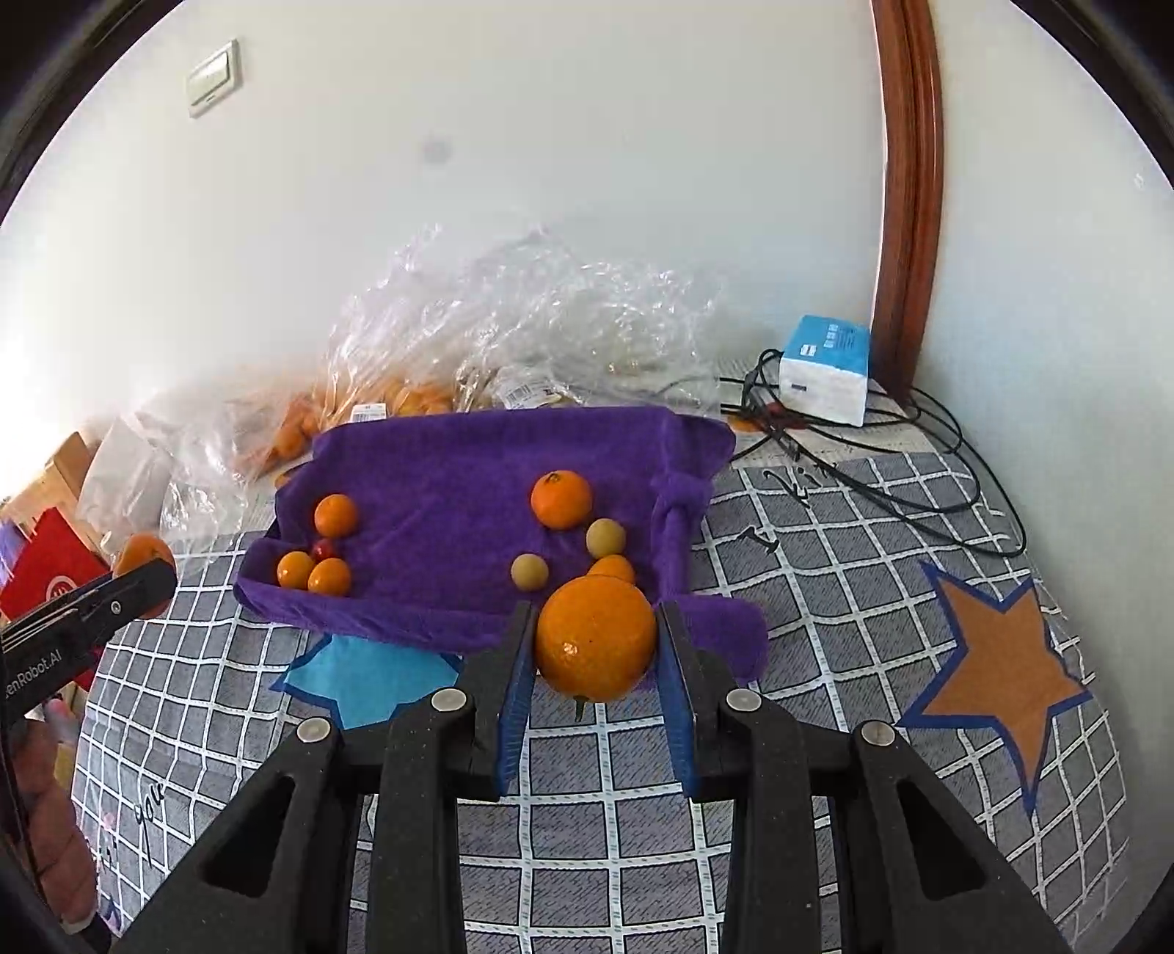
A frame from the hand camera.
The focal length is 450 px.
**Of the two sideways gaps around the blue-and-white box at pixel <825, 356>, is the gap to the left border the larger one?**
Yes.

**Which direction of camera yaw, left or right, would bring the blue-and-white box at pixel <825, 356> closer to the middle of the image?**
Right.

